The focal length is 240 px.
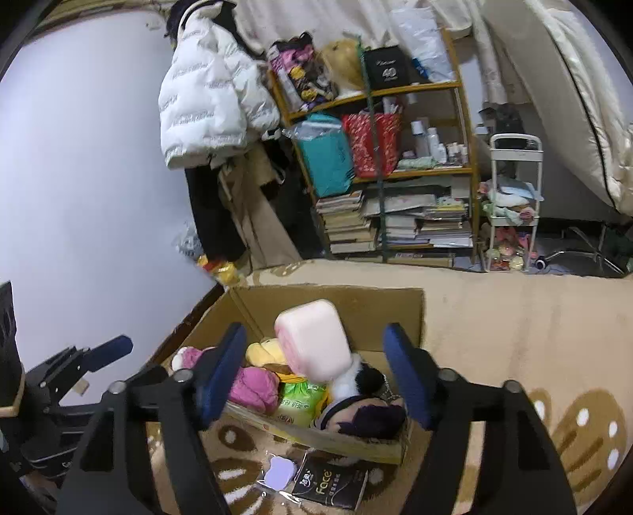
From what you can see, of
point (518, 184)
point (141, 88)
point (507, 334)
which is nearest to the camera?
point (507, 334)

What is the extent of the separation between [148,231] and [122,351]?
3.262 feet

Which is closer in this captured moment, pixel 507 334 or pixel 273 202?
pixel 507 334

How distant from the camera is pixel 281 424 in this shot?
146mm

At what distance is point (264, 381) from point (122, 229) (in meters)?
1.027

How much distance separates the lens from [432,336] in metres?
0.285

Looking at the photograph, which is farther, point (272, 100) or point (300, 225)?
point (300, 225)

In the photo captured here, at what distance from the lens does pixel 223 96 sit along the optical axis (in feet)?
1.993

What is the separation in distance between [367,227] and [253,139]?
594 mm

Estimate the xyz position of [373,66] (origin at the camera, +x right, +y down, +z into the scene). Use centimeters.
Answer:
(20.1, -68.4, 62.9)

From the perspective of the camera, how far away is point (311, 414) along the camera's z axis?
224 millimetres

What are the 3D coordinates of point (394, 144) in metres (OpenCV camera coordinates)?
(0.292, -0.441, 0.799)

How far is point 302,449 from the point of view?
211mm

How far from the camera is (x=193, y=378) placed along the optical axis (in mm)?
71

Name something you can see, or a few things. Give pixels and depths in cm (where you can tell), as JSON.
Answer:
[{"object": "black tissue pack", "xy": [330, 481]}, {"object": "dark-haired doll", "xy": [368, 416], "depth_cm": 15.4}]

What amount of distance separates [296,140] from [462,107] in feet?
2.073

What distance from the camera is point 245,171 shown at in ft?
3.115

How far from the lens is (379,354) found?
0.285 meters
